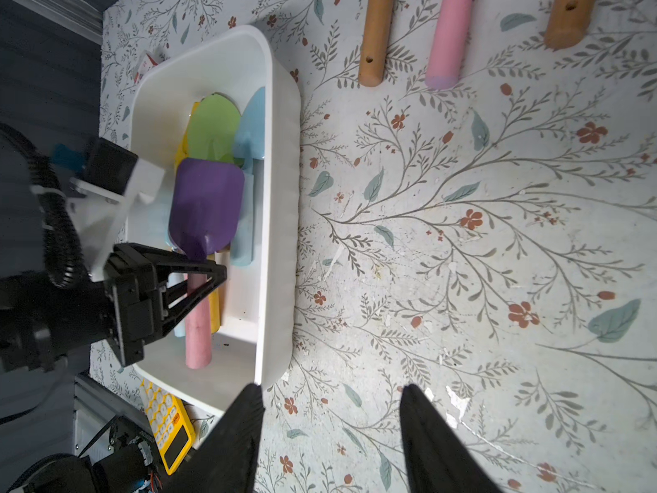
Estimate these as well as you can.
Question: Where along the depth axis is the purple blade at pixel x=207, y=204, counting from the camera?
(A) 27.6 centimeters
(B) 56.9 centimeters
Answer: A

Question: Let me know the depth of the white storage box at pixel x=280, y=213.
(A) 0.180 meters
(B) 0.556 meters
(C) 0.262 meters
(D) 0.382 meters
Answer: C

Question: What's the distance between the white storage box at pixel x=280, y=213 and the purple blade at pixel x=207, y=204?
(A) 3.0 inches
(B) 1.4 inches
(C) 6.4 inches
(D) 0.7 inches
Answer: A

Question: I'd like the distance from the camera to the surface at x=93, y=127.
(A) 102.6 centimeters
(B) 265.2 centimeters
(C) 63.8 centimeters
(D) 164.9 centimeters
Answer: C

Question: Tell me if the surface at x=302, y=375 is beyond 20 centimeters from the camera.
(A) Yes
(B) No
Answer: A

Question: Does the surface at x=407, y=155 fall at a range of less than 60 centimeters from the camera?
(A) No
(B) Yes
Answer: B

